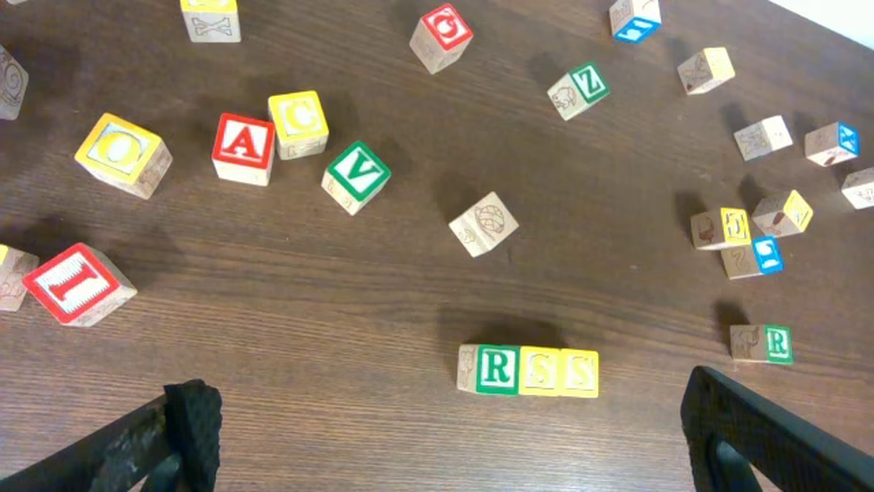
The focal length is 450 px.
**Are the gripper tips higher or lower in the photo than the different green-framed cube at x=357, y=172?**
lower

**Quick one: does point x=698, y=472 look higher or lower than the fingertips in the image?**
lower

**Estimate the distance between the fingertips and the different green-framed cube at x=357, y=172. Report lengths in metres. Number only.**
0.201

